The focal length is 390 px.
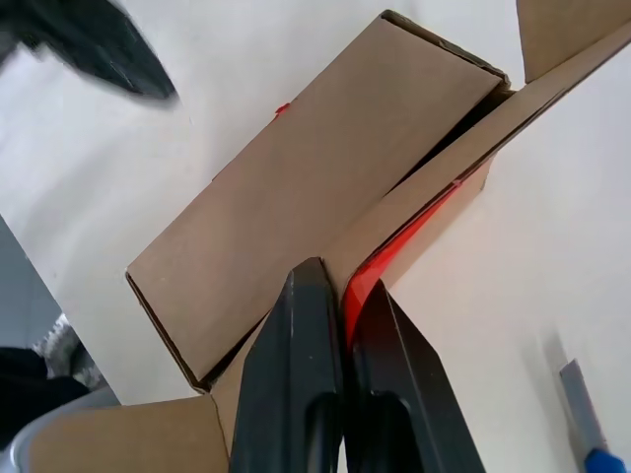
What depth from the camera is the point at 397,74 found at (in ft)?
0.44

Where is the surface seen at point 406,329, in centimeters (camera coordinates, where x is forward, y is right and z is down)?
(6.7, 1.7, 1.6)

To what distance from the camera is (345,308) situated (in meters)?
0.07

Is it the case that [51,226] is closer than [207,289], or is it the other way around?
[207,289]

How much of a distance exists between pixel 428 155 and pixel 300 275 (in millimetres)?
69

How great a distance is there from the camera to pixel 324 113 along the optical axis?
138 millimetres

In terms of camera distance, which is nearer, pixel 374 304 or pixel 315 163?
pixel 374 304

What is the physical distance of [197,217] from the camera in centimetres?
13.7

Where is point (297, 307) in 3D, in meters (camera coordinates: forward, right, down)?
(0.068, -0.002, 0.013)

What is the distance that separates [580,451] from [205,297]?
0.561 ft

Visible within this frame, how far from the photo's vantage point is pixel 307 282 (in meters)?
0.07

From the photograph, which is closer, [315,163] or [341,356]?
[341,356]

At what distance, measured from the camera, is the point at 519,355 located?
0.603 ft

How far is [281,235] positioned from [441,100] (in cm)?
6.7

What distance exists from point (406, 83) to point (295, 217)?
0.195ft

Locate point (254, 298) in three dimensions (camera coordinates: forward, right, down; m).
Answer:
(0.120, -0.017, 0.019)

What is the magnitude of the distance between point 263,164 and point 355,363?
0.308 ft

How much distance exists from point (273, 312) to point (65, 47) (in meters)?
0.13

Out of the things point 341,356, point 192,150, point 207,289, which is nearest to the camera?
point 341,356

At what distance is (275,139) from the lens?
5.60 inches

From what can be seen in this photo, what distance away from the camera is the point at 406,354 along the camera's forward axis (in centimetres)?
6.3

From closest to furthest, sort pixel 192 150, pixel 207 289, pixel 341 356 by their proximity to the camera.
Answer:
pixel 341 356 < pixel 207 289 < pixel 192 150

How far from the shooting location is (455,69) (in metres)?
0.13
